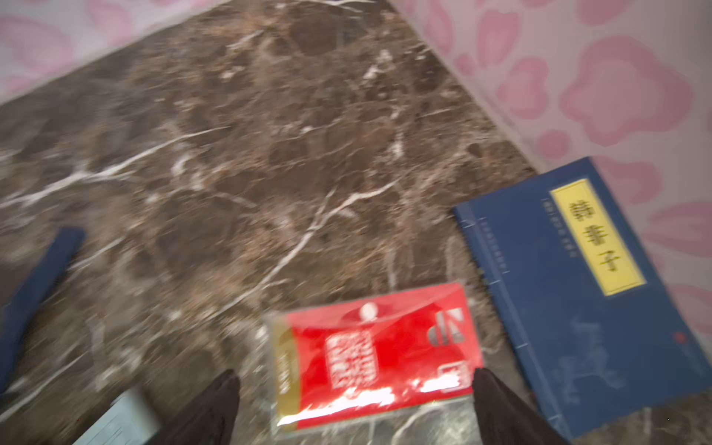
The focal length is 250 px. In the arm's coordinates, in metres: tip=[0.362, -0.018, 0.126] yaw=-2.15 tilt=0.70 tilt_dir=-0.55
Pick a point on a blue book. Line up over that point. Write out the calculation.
Blue book: at (577, 308)
Going straight down, the gripper lands at: (354, 322)
Offset right in the image: about 0.185 m
Offset up in the image: about 0.010 m
Image right, in the arm's axes = (cos(yaw), sin(yaw)) = (cos(-2.15), sin(-2.15)) = (-0.547, -0.837)
Image up, in the arm's axes = (-sin(yaw), cos(yaw)) = (0.837, -0.547)
Move = offset right * image right + offset up * image up = 0.185 * (-0.547, -0.837) + 0.010 * (0.837, -0.547) = (-0.093, -0.160) m
Target = tip + move = (0.362, -0.018) + (-0.093, -0.160) = (0.269, -0.178) m
Distance to move = sqrt((-0.093)^2 + (-0.160)^2) = 0.185 m
Lined up before the move (within 0.02 m)? 0.185 >= 0.02, so no
